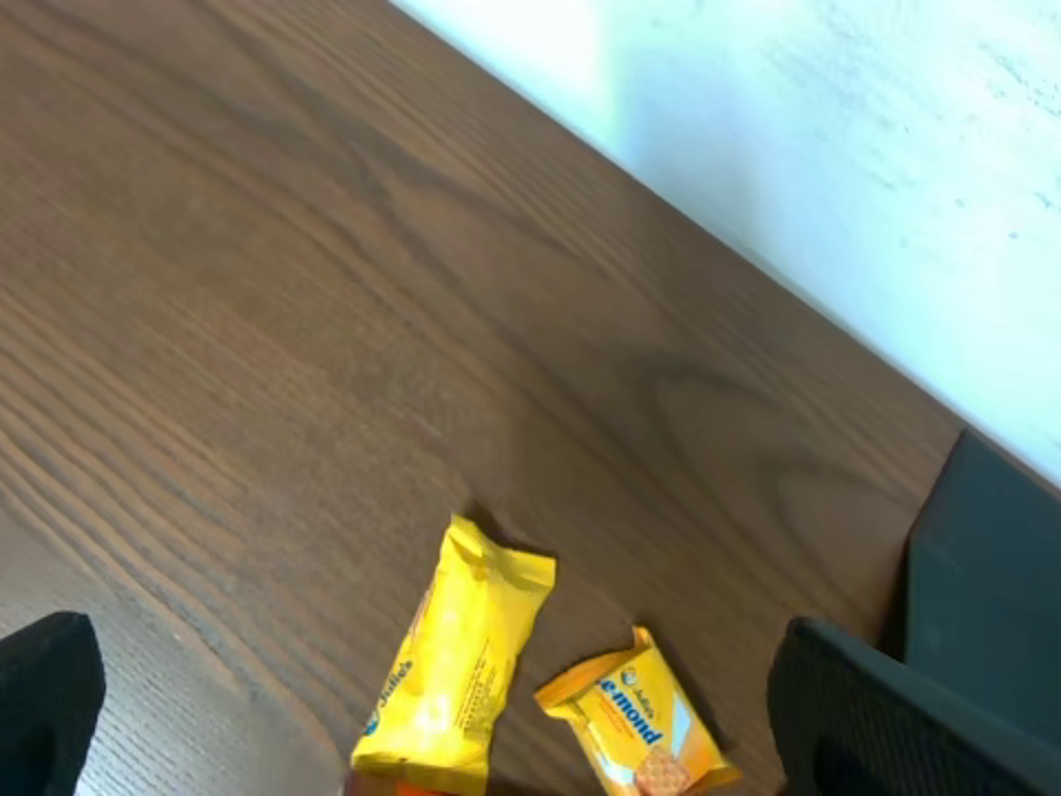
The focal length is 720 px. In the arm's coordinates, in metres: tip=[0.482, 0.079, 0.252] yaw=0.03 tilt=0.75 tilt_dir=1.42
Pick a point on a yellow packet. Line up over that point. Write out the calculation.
Yellow packet: at (421, 748)
Where the gripper would land: (337, 614)
Offset right in the picture ≈ 0.037 m
Offset up in the picture ≈ -0.055 m
Picture right, in the arm's axes = (cos(yaw), sin(yaw)) = (cos(0.03), sin(0.03)) = (1.000, 0.030)
Picture up, in the arm's axes = (-sin(yaw), cos(yaw)) = (-0.030, 1.000)
Move = offset right × picture right + offset up × picture up = 0.037 × (1.000, 0.030) + (-0.055) × (-0.030, 1.000) = (0.039, -0.054) m
Goal = tip + move = (0.482, 0.079) + (0.039, -0.054) = (0.521, 0.025) m
Length of the move = √(0.039² + (-0.054)²) = 0.067 m
Lined up to begin with (within 0.02 m)? 0.067 ≥ 0.02, so no
